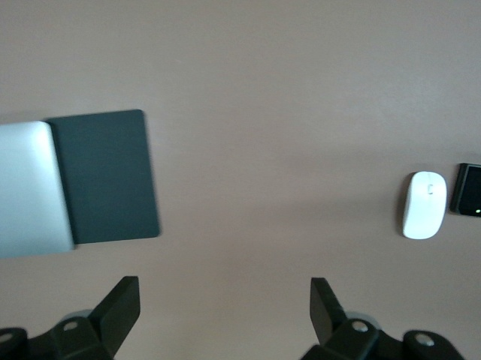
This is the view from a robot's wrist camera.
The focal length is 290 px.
Tapping the smooth white mouse at [425, 209] on its right side as the camera sees it: will that move the smooth white mouse at [425, 209] away from the silver laptop at [34, 217]?
1. no
2. yes
Answer: 1
Compared with the right side of the image, does the left side show less or more of the silver laptop at [34, 217]?
1. less
2. more
Answer: 2
Suppose the smooth white mouse at [425, 209] gets bumped leftward in the photo. Does that move it toward the centre?
1. no
2. yes
Answer: 2
